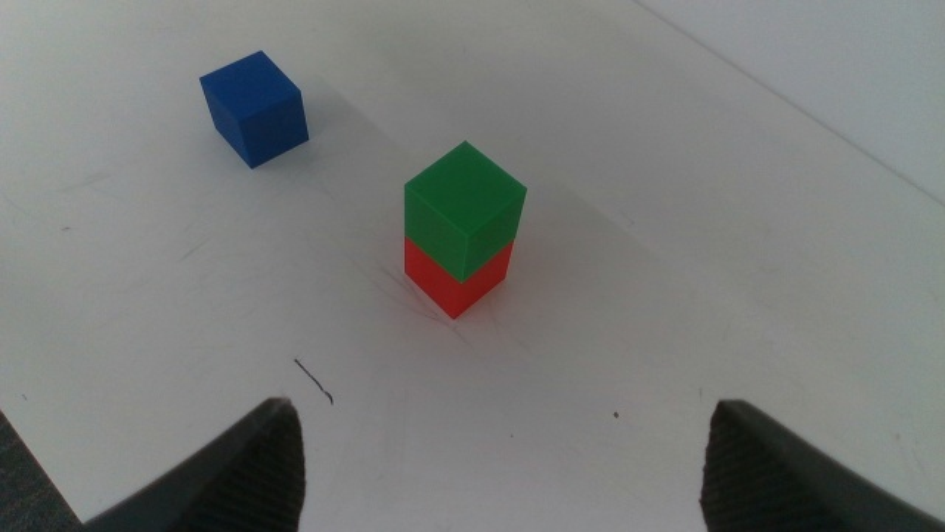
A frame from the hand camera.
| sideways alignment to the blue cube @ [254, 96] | left: 158mm |
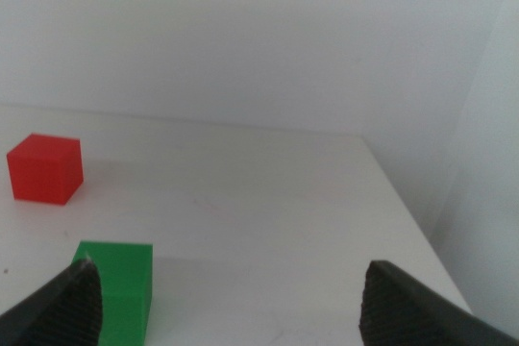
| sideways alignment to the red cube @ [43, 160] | left: 164mm |
